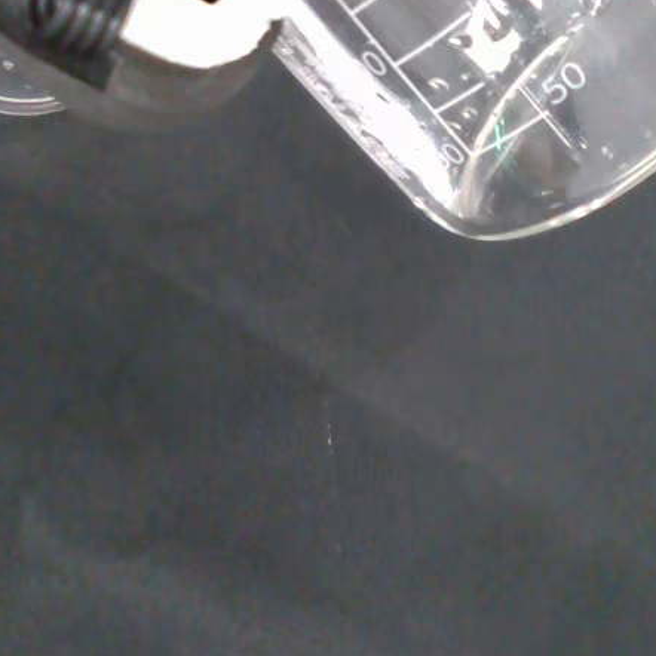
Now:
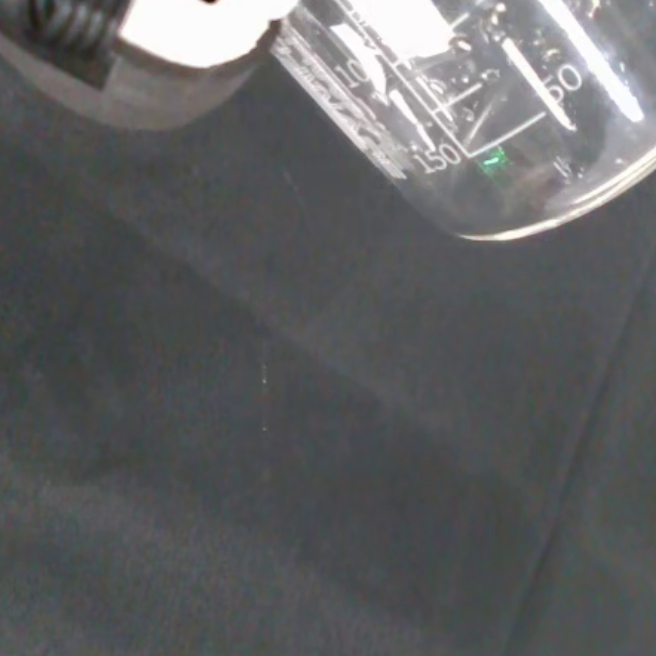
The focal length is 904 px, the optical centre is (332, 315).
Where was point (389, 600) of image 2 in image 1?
out of view
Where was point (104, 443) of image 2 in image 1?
[152, 512]
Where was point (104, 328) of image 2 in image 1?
[147, 388]
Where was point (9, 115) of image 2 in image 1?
[41, 175]
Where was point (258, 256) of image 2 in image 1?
[313, 307]
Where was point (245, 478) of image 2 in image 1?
[314, 552]
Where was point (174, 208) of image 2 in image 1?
[218, 261]
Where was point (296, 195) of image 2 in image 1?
[350, 242]
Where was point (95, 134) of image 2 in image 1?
[131, 189]
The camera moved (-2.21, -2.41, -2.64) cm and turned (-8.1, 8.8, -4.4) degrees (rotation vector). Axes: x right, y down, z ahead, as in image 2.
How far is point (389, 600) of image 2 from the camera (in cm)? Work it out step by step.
Match in image 1: out of view, so can't triangulate
Estimated depth ≈ 33.1 cm
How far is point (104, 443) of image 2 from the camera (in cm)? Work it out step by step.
Match in image 1: (152, 512)
Lens distortion: small
Corrected for the turn = (152, 512) rotated by (8.1, -8.8, 4.4) degrees = (-3, 367)
Parallax in x = -3 - 104 = -107 px
Pixels from centre = -3 - 332 = -335 px
Depth = (focal length · move right - pixels from centre · move ahead) / parallax = (904 · (-2.21) - (-335) · (-2.64)) / (-107) = (-1997.84 - 884.4) / (-107) = -2882.24 / (-107) = 26.9 cm
